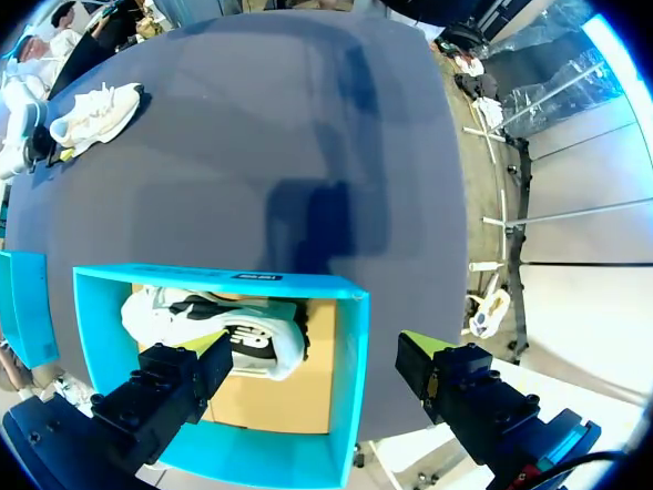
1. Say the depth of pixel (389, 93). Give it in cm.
Roughly 36.8 cm from the viewpoint.
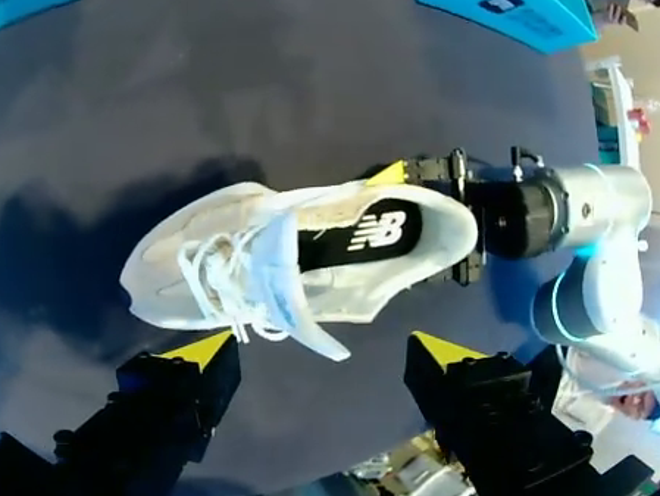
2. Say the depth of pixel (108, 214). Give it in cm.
Roughly 22.4 cm from the viewpoint.
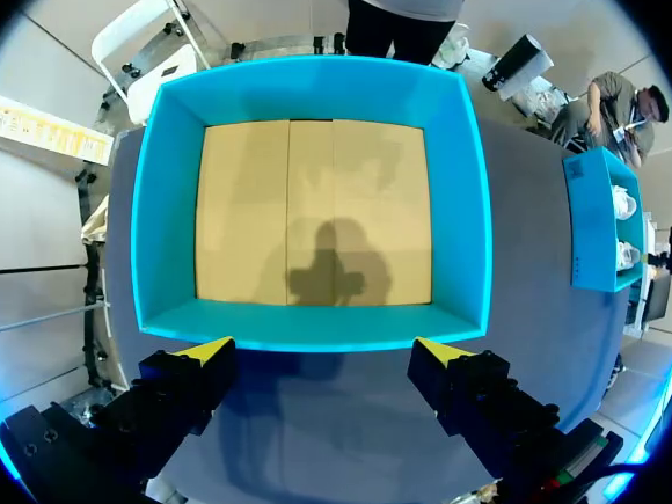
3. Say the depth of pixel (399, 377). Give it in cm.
Roughly 35.1 cm from the viewpoint.
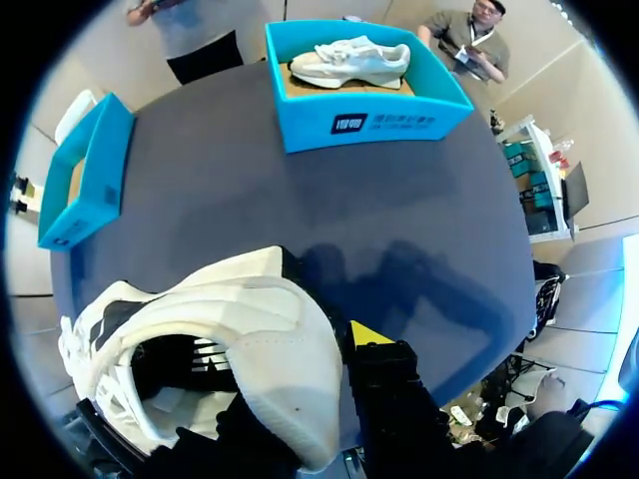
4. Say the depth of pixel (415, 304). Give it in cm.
Roughly 36.9 cm from the viewpoint.
